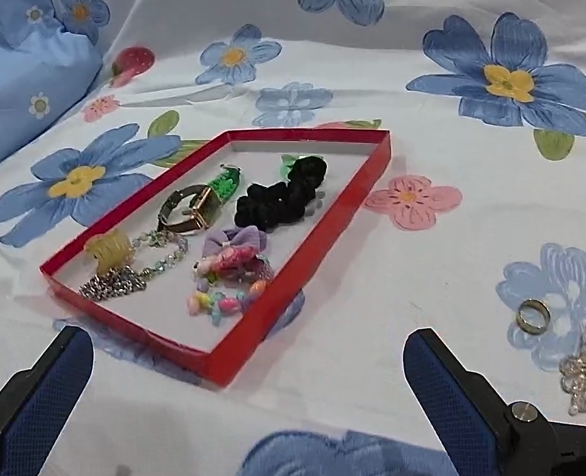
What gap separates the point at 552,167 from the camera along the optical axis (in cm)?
31.0

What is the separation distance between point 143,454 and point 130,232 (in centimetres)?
24.7

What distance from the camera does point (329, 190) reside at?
0.350 m

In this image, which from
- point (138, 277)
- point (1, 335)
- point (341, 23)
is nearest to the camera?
point (1, 335)

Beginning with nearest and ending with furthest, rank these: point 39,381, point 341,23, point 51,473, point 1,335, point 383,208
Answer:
point 39,381
point 51,473
point 1,335
point 383,208
point 341,23

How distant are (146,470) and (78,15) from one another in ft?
2.899

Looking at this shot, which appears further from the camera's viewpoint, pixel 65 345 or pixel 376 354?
pixel 376 354

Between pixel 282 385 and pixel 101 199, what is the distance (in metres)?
0.318

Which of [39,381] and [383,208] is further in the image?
[383,208]

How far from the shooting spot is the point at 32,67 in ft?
1.877

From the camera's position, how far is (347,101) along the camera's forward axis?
0.478 m

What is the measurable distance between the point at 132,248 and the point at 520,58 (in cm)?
57.3

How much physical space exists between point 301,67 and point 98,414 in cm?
52.9

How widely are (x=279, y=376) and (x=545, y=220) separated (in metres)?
0.232

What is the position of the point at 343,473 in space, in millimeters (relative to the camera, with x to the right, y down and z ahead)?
(21, 88, 125)

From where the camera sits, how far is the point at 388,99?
1.502ft

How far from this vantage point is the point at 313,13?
0.529 m

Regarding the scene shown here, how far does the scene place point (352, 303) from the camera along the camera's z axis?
0.773 feet

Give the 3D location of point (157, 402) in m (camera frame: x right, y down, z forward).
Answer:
(-0.060, 0.076, 0.159)

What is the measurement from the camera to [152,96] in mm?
602

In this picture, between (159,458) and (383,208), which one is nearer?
(159,458)

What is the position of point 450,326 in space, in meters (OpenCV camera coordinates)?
(0.092, 0.051, 0.209)

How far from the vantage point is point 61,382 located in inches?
3.25
